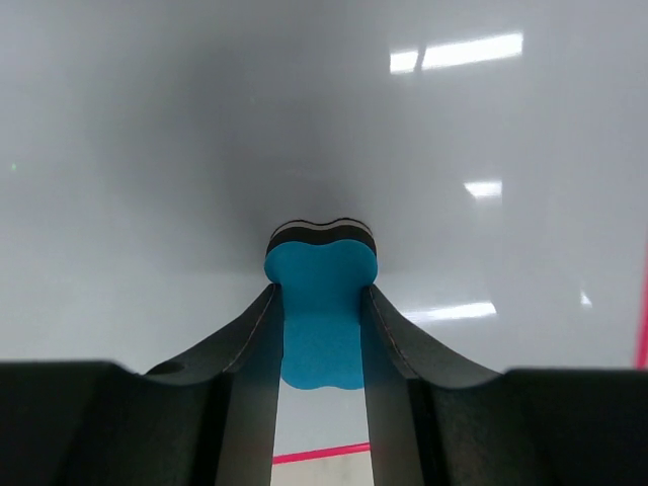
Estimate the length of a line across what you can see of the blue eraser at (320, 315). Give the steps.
Physical span ≈ 6.6 cm
Endpoints: (320, 224), (320, 387)
Span in pixels = 387 - 224 = 163 px
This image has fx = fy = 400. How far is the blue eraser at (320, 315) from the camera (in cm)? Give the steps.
Depth = focal length × physical span / span in pixels = 400 × 6.6 / 163 = 16.2 cm
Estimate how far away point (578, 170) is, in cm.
15.4
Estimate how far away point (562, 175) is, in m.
0.155
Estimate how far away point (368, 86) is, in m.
0.143
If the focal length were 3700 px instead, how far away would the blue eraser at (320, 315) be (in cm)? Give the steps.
Depth = focal length × physical span / span in pixels = 3700 × 6.6 / 163 = 149.8 cm
